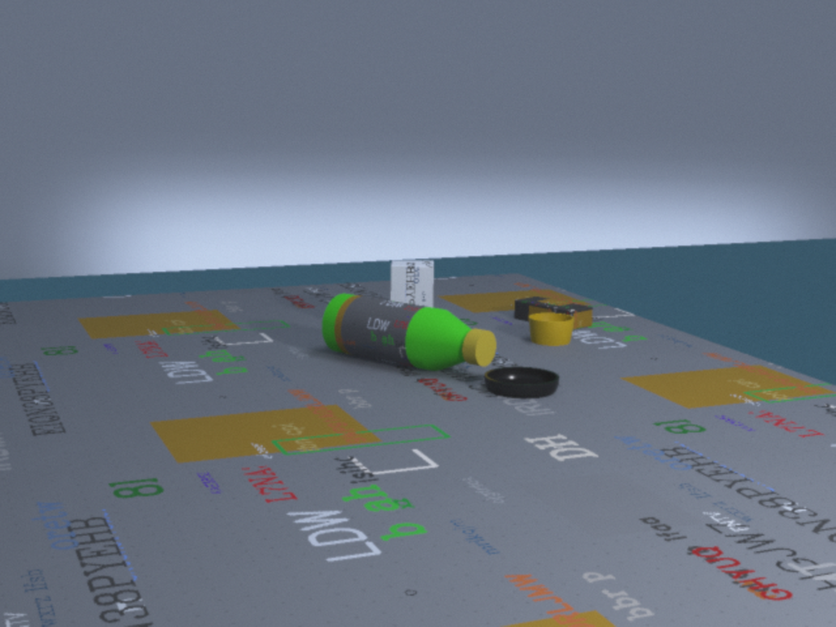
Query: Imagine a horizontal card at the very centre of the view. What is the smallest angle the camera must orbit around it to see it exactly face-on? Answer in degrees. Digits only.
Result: 79
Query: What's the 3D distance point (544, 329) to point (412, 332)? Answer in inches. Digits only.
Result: 6.6
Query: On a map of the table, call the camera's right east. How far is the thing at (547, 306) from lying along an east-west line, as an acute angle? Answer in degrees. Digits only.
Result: 47
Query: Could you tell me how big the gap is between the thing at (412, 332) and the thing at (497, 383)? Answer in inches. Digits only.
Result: 0.4
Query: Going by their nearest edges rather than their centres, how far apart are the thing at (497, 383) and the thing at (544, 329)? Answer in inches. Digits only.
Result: 5.3
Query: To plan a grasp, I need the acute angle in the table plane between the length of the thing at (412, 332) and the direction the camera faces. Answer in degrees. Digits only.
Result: 52
